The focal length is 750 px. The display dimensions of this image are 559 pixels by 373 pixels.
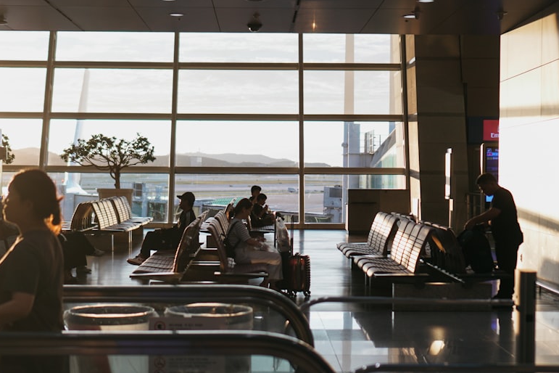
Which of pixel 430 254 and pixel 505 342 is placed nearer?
pixel 505 342

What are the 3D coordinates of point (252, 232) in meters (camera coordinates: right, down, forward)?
(-0.48, 0.83, 13.44)

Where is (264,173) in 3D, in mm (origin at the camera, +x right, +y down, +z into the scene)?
(-393, -342, 20263)

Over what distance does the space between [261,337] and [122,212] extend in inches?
519

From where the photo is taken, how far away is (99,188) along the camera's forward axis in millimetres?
18999

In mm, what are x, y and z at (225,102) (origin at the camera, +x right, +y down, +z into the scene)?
(-1470, -2261, 20272)

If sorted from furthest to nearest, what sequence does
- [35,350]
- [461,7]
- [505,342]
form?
[461,7], [505,342], [35,350]

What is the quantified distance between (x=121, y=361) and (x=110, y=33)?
17596mm

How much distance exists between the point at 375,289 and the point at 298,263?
1.00 metres

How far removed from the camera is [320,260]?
41.8 ft

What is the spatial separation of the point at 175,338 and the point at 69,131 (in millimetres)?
18203

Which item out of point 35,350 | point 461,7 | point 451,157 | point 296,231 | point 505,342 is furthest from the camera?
point 296,231

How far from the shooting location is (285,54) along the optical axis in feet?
67.8

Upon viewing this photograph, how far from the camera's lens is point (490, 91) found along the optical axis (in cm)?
1979

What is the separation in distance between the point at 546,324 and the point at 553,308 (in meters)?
1.03

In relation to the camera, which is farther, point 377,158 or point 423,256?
point 377,158

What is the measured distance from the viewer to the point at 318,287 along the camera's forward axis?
9.82 metres

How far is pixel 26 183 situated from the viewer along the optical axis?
2.97 meters

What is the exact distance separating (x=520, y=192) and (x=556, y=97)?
5.70ft

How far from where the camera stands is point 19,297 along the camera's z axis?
286cm

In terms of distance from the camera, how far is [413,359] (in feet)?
19.5

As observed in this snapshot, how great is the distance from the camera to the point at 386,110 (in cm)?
2068
